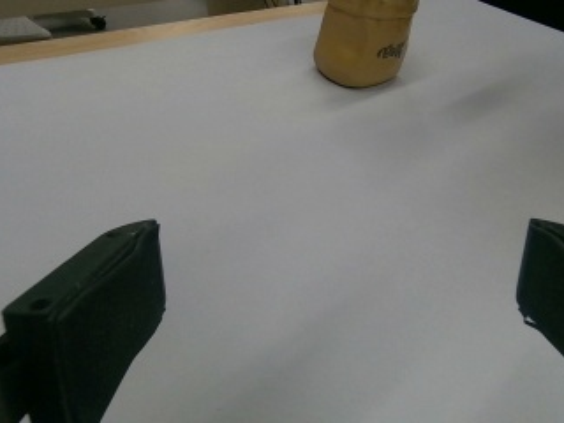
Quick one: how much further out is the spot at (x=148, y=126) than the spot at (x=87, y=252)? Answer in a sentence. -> The spot at (x=148, y=126) sits 202 millimeters further back.
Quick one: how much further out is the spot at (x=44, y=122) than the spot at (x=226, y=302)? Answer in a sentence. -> The spot at (x=44, y=122) sits 94 millimeters further back.
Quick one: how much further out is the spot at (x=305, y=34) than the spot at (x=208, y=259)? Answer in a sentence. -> The spot at (x=305, y=34) sits 233 millimeters further back.
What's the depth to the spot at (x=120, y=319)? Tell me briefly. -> About 73 millimeters.
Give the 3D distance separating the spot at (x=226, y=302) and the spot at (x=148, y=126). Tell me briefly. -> Estimated: 159 millimeters.
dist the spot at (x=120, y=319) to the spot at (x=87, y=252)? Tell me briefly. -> About 14 millimeters, straight-line.
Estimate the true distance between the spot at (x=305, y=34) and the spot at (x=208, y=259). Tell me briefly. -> Approximately 329 millimeters.
